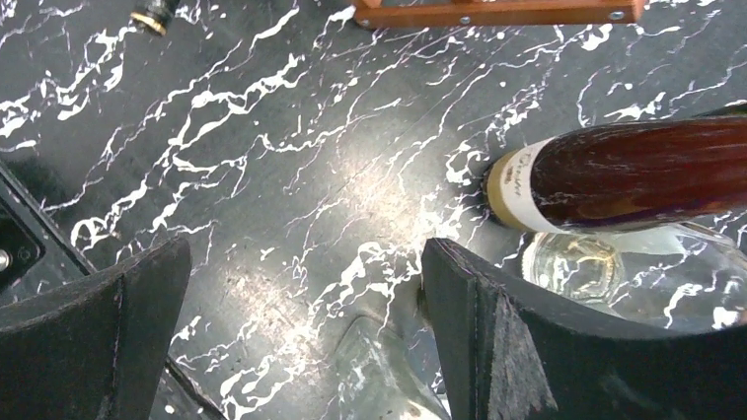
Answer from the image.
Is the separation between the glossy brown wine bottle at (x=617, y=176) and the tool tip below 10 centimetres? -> No
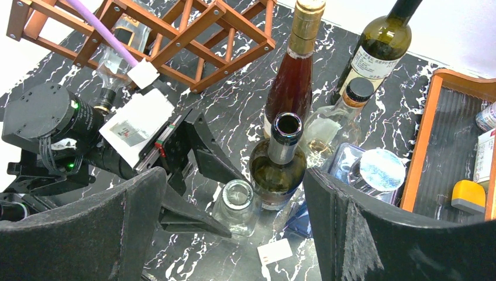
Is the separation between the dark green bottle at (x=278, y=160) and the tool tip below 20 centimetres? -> Yes
